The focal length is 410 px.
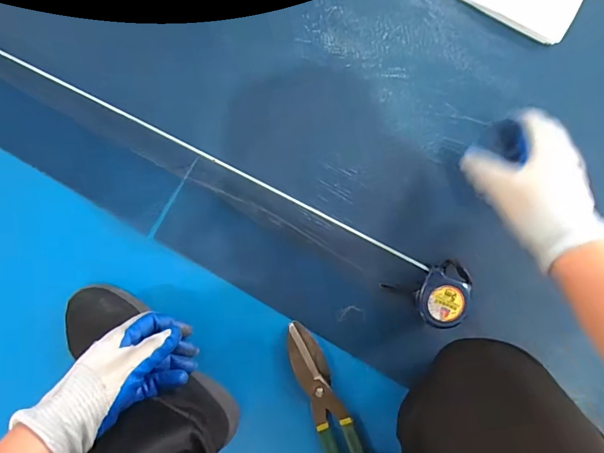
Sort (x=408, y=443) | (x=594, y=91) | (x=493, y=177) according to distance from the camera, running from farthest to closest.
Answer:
1. (x=594, y=91)
2. (x=408, y=443)
3. (x=493, y=177)

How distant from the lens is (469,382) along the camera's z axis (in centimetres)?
41.7

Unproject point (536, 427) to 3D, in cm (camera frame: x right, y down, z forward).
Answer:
(21.3, 18.3, 37.6)

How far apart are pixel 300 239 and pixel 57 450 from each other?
1.024ft

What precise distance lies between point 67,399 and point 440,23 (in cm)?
52.5

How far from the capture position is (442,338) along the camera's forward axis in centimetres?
51.1

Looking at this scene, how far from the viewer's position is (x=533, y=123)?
391 mm

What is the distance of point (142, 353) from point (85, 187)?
0.23m

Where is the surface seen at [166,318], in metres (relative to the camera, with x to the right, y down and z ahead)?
(-0.145, 0.099, 0.429)

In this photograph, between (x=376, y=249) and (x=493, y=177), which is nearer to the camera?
(x=493, y=177)

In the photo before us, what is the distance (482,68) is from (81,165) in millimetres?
484

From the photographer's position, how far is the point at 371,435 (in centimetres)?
53.6

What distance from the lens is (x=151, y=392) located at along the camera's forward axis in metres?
0.42

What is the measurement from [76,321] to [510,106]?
579mm

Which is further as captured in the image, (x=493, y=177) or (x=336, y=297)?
(x=336, y=297)

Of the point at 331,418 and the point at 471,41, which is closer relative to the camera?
the point at 471,41

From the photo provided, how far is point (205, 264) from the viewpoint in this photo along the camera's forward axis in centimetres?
51.7

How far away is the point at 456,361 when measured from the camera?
43.1cm

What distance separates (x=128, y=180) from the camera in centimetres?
47.7

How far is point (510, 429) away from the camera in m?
0.38

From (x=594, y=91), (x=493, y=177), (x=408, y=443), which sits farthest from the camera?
(x=594, y=91)

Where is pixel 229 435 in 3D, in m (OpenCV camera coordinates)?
(-0.090, 0.261, 0.503)

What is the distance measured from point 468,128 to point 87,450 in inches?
19.88
